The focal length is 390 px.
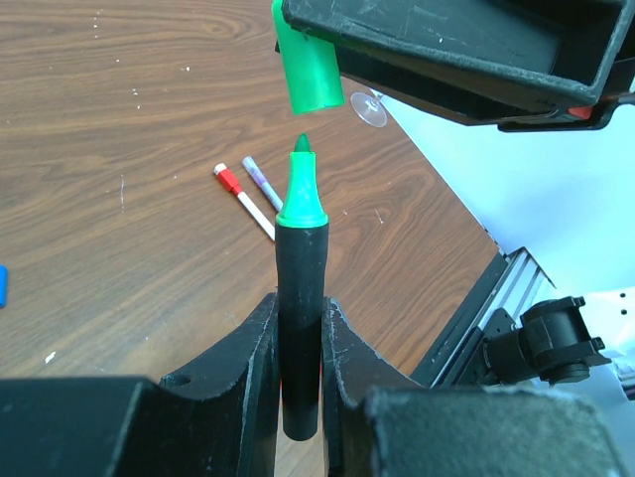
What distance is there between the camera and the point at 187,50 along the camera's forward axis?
0.52m

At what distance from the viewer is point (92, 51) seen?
43.9cm

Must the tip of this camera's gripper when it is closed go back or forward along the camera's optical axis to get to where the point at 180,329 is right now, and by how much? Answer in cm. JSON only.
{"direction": "forward", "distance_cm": 19.4}

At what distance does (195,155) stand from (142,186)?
0.258ft

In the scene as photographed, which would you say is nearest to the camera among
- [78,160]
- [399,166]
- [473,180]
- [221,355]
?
[221,355]

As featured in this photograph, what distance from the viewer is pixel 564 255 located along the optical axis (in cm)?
70.5

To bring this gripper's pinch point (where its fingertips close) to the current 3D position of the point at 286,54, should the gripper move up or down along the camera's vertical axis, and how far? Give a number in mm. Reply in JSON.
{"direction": "up", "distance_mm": 75}

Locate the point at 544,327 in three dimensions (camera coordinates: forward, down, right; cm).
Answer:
(44.2, 9.9, 25.4)

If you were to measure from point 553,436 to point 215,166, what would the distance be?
457 millimetres

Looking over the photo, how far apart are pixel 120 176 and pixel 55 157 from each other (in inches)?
2.22

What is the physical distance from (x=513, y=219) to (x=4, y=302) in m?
0.76

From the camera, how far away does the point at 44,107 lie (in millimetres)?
374

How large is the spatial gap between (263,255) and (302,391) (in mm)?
304

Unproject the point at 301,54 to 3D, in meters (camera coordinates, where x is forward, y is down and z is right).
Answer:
(0.101, -0.049, -0.006)

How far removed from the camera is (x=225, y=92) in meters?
0.52

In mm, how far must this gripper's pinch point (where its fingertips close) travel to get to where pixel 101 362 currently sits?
235

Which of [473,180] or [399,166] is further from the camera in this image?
[473,180]

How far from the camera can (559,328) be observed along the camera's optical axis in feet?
1.41

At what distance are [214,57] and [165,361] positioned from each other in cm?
42.7

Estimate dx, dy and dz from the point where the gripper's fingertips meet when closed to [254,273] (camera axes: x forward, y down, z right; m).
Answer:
(0.262, 0.009, -0.065)

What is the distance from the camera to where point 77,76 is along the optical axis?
0.41 meters

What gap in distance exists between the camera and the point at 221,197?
43.5 cm

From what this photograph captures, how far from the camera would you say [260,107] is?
21.46 inches

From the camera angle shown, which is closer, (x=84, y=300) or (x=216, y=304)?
(x=84, y=300)

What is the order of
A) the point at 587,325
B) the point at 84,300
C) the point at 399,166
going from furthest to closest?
the point at 399,166, the point at 587,325, the point at 84,300

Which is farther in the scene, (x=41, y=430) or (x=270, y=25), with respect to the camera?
(x=270, y=25)

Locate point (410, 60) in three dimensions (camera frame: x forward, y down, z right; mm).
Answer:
(99, -47, 22)
